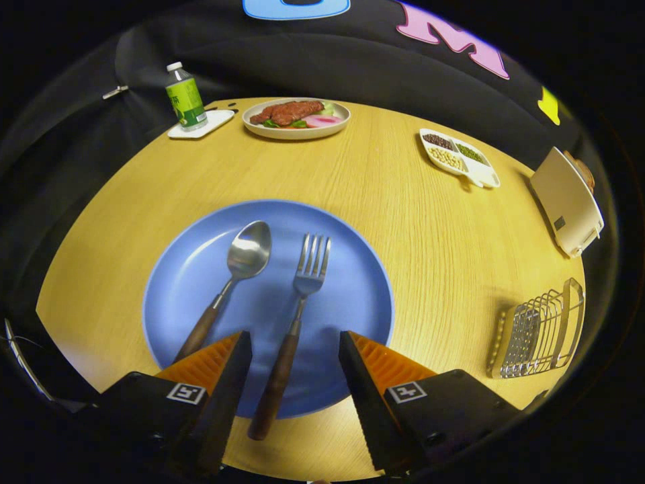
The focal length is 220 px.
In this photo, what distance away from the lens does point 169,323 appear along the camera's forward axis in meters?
0.147

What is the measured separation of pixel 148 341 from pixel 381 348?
0.180m

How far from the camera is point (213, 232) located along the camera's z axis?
0.650 feet

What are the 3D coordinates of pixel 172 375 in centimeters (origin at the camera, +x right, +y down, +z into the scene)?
(-7.0, 7.4, 6.8)

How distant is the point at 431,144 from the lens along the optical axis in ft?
1.080

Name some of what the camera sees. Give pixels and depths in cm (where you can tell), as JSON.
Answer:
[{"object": "cream appliance", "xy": [567, 202]}, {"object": "white coaster", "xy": [202, 126], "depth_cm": 37.1}, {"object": "fork", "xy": [293, 323], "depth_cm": 16.0}, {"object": "green-labelled bottle", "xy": [185, 97]}, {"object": "spoon", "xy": [228, 283], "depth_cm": 17.5}, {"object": "wire cutlery holder", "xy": [537, 333]}]

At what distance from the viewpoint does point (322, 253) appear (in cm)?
19.9

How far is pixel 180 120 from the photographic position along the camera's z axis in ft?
1.114

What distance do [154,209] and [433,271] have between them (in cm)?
36.0

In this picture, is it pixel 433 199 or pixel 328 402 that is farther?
pixel 433 199

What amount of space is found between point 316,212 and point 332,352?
142mm

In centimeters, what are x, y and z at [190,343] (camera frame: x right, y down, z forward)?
(-9.6, 8.6, 12.5)

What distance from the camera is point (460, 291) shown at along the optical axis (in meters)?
0.193

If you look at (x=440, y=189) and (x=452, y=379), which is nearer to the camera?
(x=452, y=379)

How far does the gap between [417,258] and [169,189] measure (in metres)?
0.344

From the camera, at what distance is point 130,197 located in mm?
256

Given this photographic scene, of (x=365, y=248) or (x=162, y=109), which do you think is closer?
(x=365, y=248)

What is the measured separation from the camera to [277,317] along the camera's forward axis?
0.549 ft
